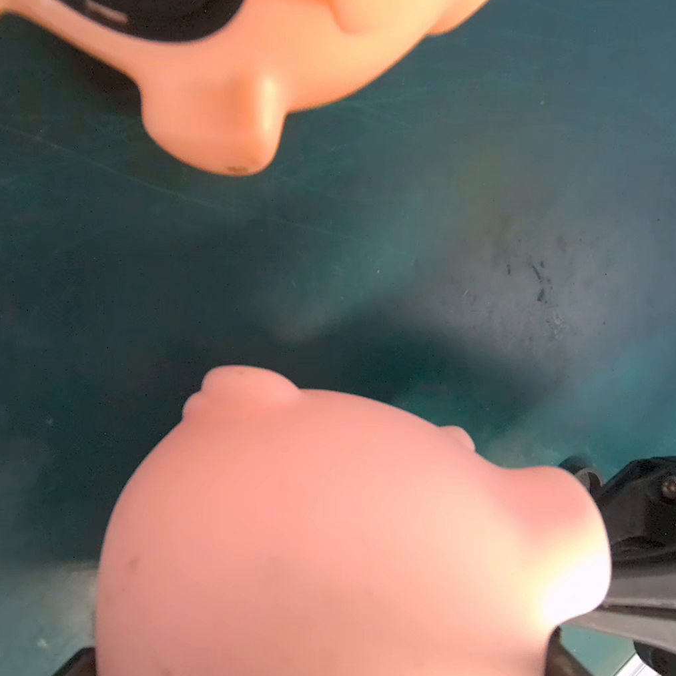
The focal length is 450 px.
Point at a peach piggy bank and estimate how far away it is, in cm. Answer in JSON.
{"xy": [343, 578], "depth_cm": 7.4}
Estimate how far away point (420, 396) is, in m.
0.175
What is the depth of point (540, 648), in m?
0.080
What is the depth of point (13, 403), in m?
0.117
